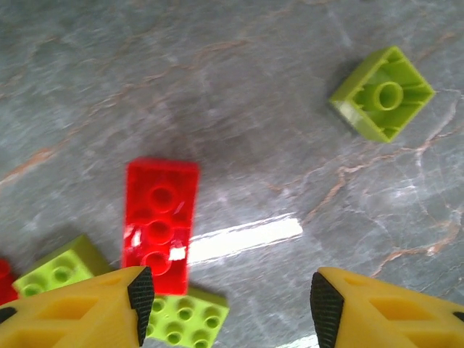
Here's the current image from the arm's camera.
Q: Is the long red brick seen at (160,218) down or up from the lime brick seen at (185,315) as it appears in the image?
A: up
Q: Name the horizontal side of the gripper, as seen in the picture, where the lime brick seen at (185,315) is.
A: left
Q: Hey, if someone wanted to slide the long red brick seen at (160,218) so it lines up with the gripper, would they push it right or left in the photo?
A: right
